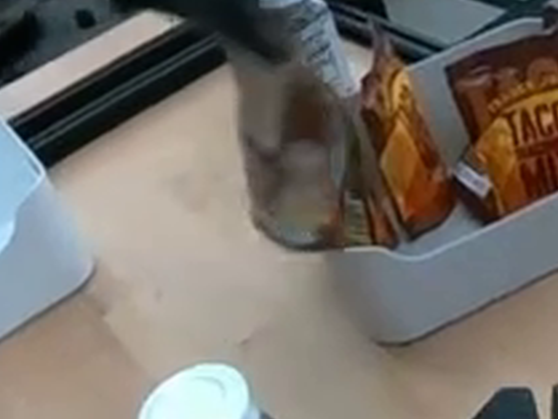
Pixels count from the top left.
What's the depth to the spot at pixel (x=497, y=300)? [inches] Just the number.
18.3
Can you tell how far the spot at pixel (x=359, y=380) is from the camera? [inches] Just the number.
18.1
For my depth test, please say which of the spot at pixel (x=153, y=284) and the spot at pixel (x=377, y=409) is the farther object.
spot at pixel (x=153, y=284)
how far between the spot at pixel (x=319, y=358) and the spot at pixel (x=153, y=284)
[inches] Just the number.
5.9
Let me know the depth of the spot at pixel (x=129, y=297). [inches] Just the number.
23.0
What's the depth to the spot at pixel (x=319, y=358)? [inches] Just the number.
18.9
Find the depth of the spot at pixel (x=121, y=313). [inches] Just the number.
22.6
